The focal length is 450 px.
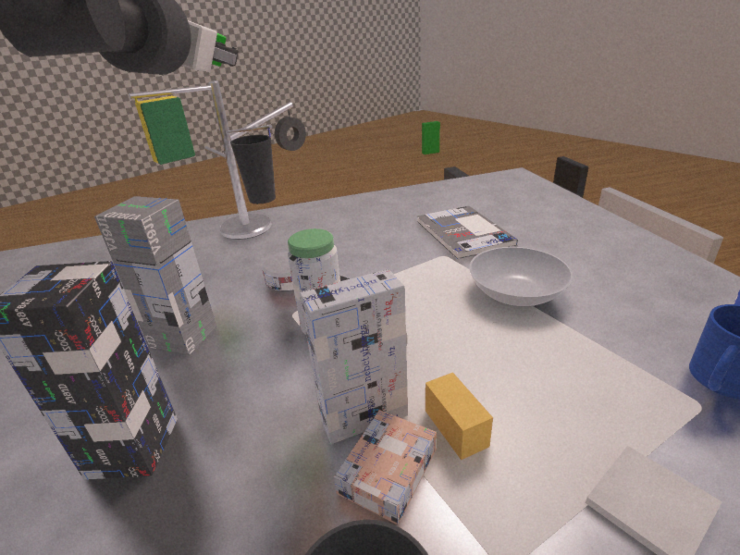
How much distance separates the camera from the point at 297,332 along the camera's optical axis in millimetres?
646

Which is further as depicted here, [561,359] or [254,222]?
[254,222]

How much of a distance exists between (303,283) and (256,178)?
0.847ft

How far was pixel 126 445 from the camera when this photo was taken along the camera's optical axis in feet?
1.414

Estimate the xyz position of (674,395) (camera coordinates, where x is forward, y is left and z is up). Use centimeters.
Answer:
(50.2, -34.3, -13.3)

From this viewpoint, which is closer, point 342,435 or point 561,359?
point 342,435

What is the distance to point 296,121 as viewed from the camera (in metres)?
0.964

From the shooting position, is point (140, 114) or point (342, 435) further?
point (140, 114)

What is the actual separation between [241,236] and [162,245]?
0.377 meters

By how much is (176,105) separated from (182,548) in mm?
666

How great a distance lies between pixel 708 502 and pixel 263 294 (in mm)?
611

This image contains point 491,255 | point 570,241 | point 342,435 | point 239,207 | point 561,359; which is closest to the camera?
point 342,435

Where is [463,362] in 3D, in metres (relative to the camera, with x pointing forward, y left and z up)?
(0.570, -0.120, -0.108)

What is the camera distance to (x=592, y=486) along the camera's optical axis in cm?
41.7

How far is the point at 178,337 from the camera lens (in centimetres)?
60.3

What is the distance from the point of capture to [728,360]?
0.457 metres

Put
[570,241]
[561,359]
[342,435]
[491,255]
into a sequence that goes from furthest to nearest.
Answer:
[570,241] → [491,255] → [561,359] → [342,435]

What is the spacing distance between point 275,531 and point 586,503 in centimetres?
28.1

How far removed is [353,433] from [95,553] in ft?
0.826

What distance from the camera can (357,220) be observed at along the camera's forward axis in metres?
0.973

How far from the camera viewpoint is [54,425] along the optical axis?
415 millimetres

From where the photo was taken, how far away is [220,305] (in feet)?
2.358

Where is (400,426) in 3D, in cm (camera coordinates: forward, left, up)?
(45.5, -3.2, -15.2)
